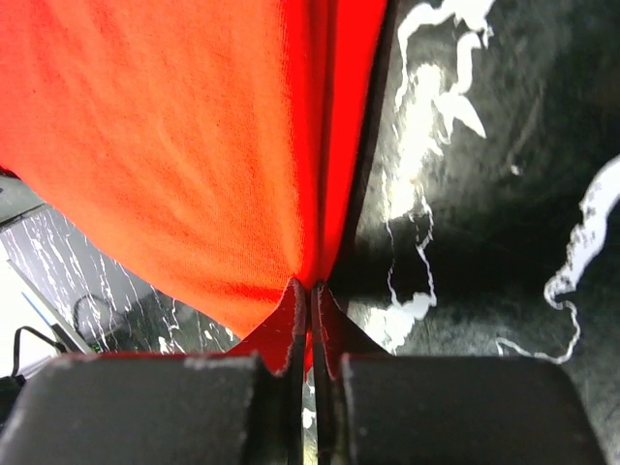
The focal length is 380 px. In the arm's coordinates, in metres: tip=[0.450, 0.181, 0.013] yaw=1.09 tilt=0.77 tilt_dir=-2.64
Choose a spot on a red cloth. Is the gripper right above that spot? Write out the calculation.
Red cloth: pixel (181, 126)
Where the gripper would land: (316, 280)
Gap right in the picture ≈ -0.056 m
Gap up in the picture ≈ 0.057 m
Picture right, in the arm's axes = (cos(yaw), sin(yaw)) = (cos(1.09), sin(1.09)) = (0.462, 0.887)
Picture up, in the arm's axes = (-sin(yaw), cos(yaw)) = (-0.887, 0.462)
Move = gap right · picture right + gap up · picture up = -0.056 · (0.462, 0.887) + 0.057 · (-0.887, 0.462) = (-0.076, -0.023) m
Goal = tip + move = (0.450, 0.181) + (-0.076, -0.023) = (0.374, 0.158) m
Distance to move = √((-0.076)² + (-0.023)²) = 0.079 m
Lined up (within 0.02 m)? 0.079 ≥ 0.02, so no
